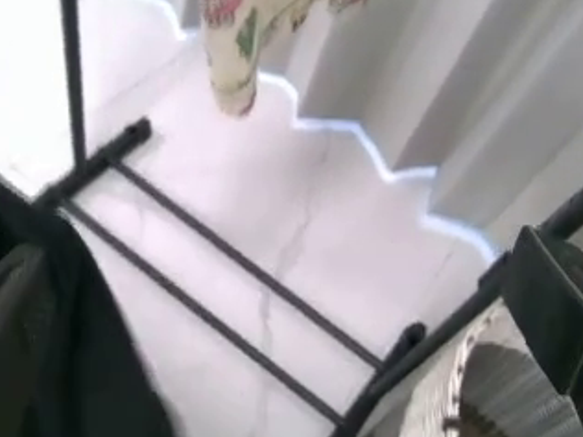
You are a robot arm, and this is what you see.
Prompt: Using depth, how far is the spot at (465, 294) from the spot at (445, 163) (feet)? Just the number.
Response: 0.9

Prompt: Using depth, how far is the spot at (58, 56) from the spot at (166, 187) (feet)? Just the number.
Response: 1.4

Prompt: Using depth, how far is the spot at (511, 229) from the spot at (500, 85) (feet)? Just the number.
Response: 1.0

